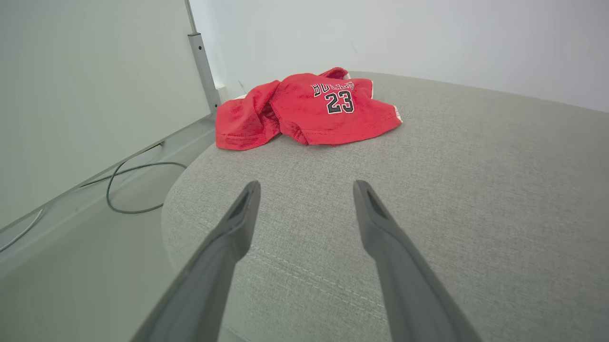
Q1. Report the longest visible dimension of the garment near [320, 108]. [mm] Format: JSON
A1. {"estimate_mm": 211}

